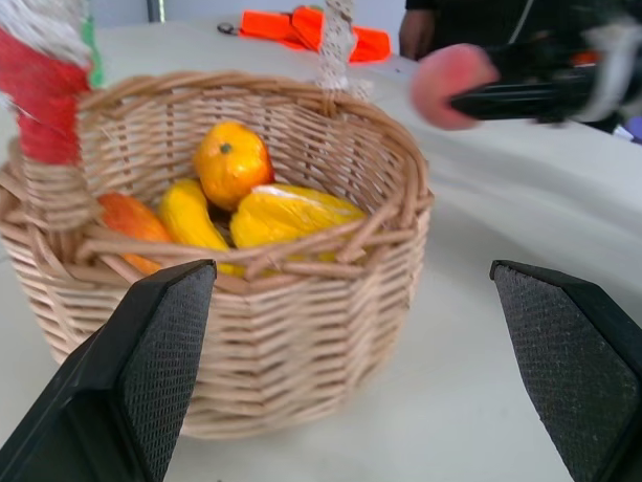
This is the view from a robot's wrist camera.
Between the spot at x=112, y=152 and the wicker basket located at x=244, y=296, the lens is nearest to the wicker basket located at x=244, y=296.
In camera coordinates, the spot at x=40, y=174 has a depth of 0.120 metres.
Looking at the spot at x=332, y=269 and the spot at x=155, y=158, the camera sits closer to the spot at x=332, y=269.
